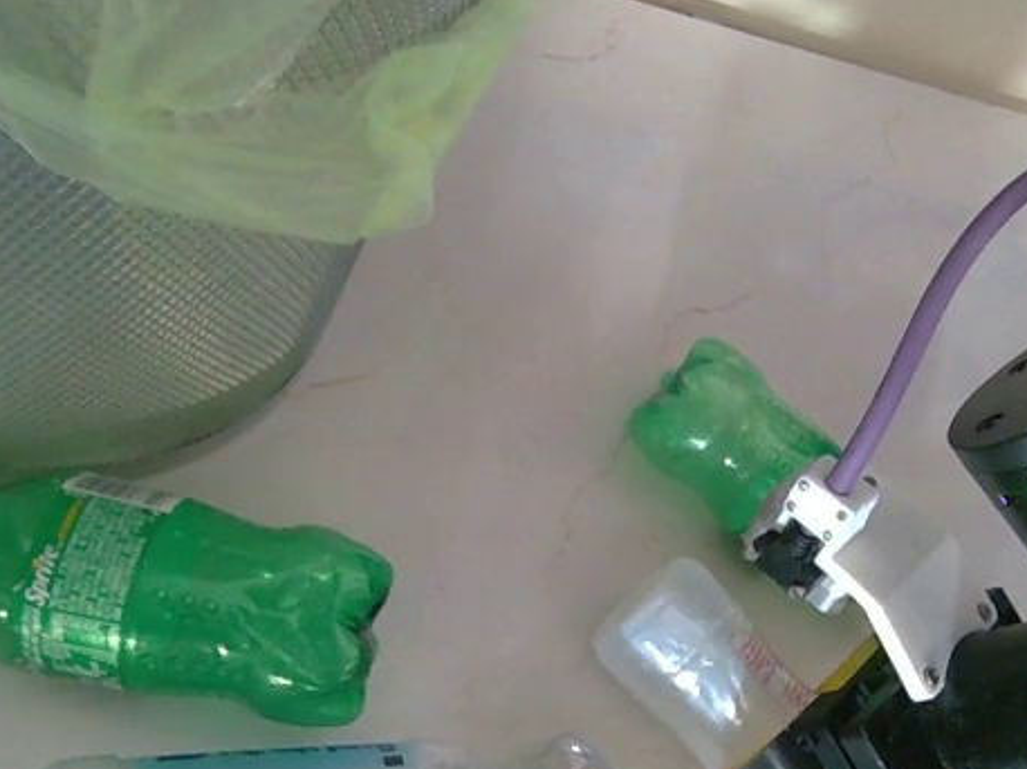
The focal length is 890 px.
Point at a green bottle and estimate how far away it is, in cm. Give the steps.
Pixel: (90, 577)
Endpoints: (80, 676), (125, 482)
Apparent size = √((125 − 80)² + (676 − 482)²) = 199 px
Real size ≈ 5.7 cm
Depth = focal length × real size ÷ apparent size = 890 × 5.7 ÷ 199 = 25.5 cm
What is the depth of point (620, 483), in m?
0.402
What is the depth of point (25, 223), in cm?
17.1
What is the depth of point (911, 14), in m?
0.626
